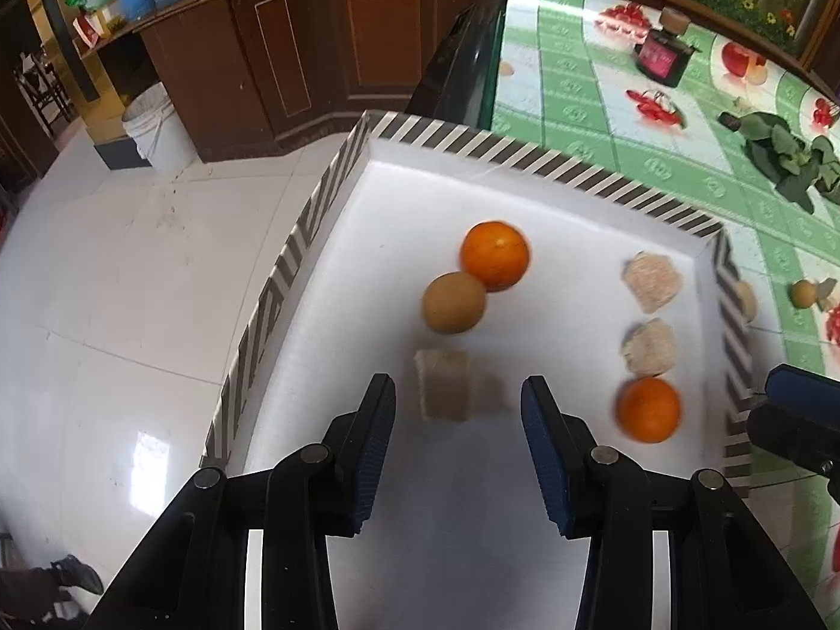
Question: An arm moving in from the image's left side grabs the first object it reaches horizontally. Which is it, the dark jar or the beige block seen at (443,393)?
Answer: the beige block

Question: Tap the brown round fruit seen at (452,302) on its side nearest the dark jar. Does it scoot right or left as the camera sees it?
Answer: left

Question: A scan reads the image's pixels row by row starting from the bottom. Which does it reach first, the dark jar or the brown round fruit seen at (452,302)?
Answer: the brown round fruit

